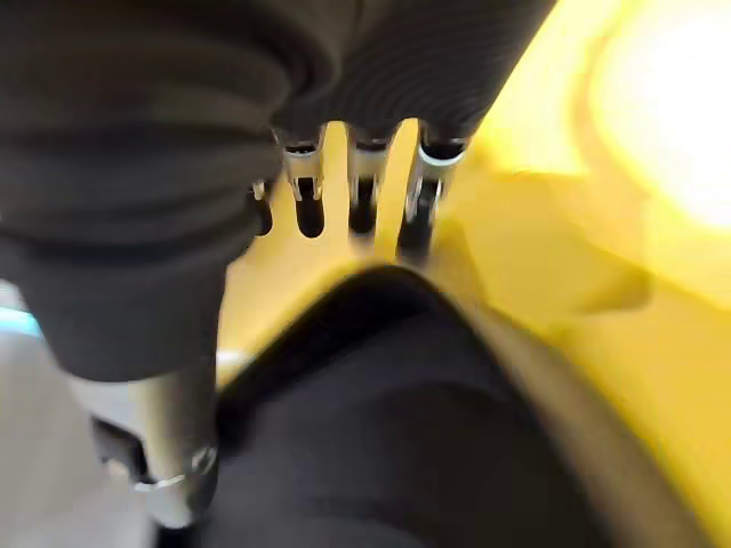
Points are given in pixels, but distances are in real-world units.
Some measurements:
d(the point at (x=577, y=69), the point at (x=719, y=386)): 0.129m.
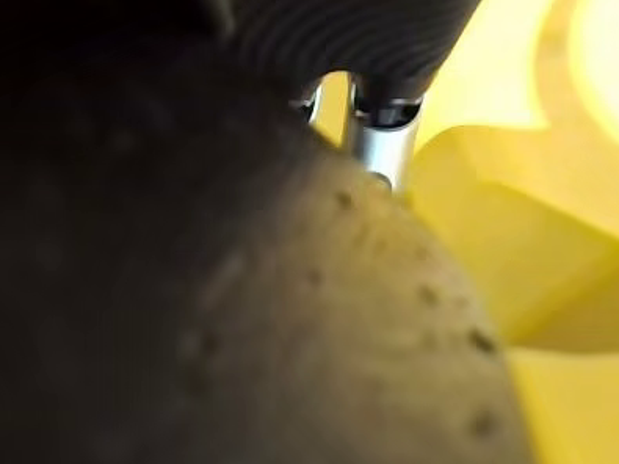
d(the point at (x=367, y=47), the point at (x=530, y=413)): 0.081m.
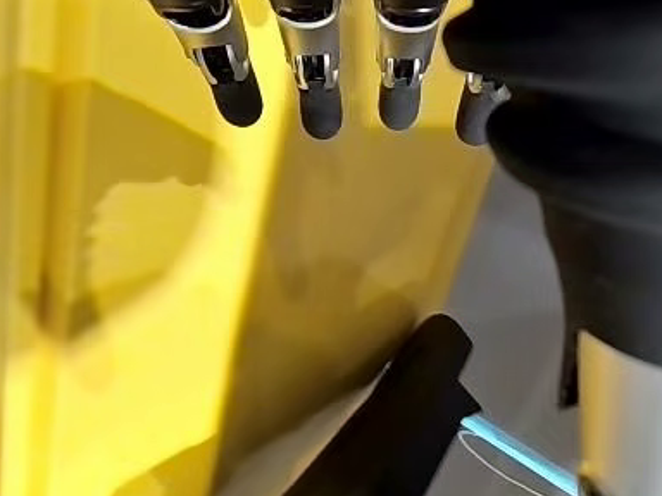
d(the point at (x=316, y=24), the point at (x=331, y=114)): 0.039m.
